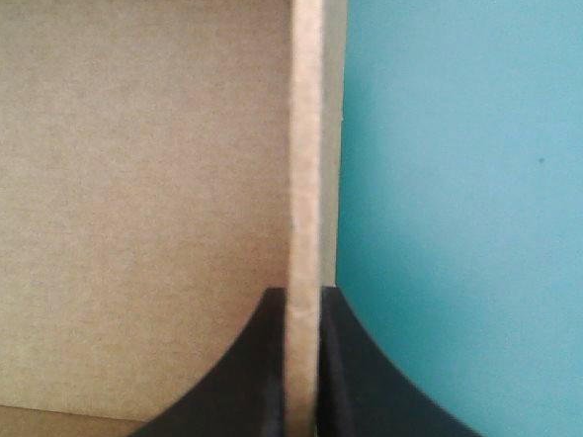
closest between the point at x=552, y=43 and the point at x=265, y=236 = The point at x=265, y=236.
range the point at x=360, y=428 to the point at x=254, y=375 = 2 cm.
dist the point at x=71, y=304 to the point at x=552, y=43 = 24 cm.
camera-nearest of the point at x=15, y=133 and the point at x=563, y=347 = The point at x=15, y=133.
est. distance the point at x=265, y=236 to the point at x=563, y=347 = 15 cm.
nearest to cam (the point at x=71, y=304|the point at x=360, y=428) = The point at x=360, y=428.
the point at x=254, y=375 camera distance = 8 cm.
